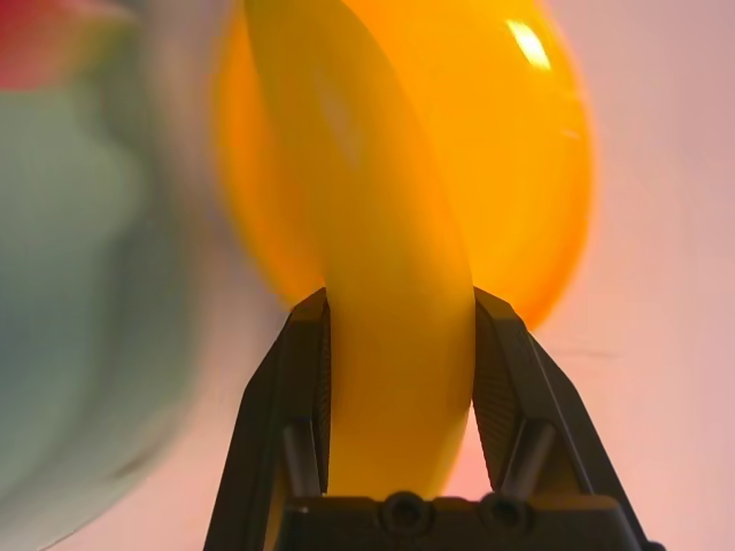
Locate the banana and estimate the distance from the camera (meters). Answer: <380, 263>, 0.10 metres
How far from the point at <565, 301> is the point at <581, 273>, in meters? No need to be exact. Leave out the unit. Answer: 0.02
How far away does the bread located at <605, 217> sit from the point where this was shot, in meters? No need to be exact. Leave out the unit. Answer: bread not found
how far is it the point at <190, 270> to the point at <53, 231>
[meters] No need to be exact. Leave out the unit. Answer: 0.04
